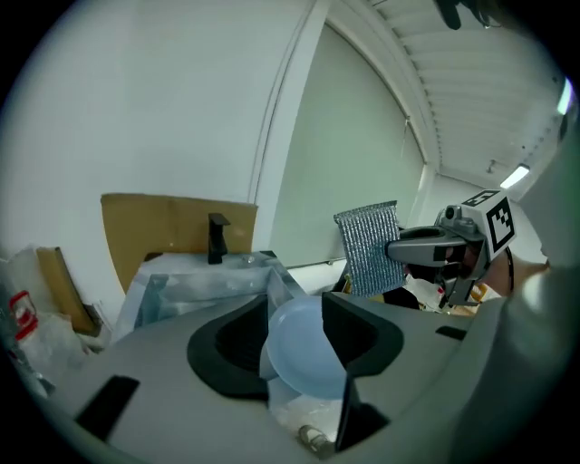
If I'm looking through this camera, how far away is the point at <271, 143> (mm)? Leave out the unit.

489

Say whether the point at <347, 198> is located less than 1700 mm from the camera that shot this. Yes or no?

yes

how far away is the point at <297, 120> from the camera in this shot
Report lengths in mm. Leave out the unit.

701

If I'm looking through this camera, how far away is the point at <362, 137> (mm)? Leave out the unit.

1033

Okay, the point at <222, 224> versus the point at <226, 214>: which one's closer to the camera?

point at <222, 224>

The point at <362, 137> and the point at <226, 214>: distance (mm)? Leave out the unit.

1309

What's the distance to the point at <174, 178> from the camera position (mm)? Leave out the unit.

372

The point at <271, 143> to the point at <297, 120>, how far (mm)? Leave out the unit.

396

